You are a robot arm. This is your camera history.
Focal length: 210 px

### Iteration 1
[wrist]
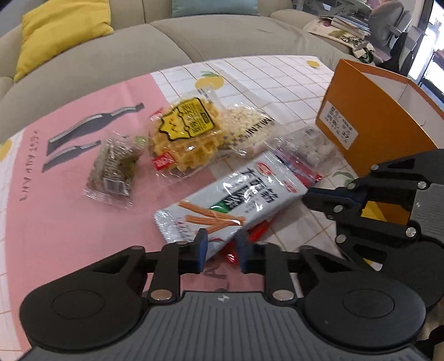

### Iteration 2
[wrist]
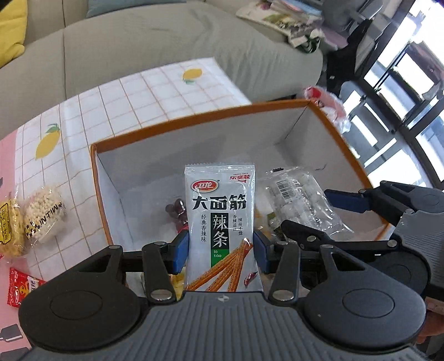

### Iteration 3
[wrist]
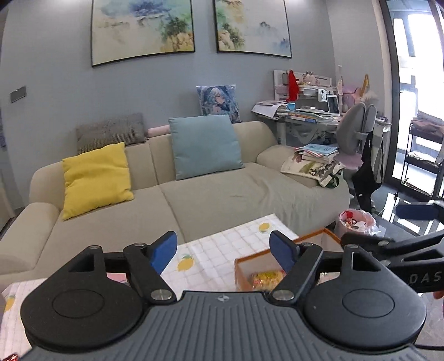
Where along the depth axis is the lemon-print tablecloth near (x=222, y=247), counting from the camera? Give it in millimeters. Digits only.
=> 701
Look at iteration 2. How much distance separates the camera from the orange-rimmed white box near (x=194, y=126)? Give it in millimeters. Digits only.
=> 214
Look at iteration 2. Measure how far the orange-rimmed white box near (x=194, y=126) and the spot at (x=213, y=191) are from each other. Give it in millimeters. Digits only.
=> 94
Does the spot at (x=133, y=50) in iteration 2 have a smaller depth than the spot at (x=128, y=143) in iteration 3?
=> Yes
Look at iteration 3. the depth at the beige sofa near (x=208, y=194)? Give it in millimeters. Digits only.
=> 1053
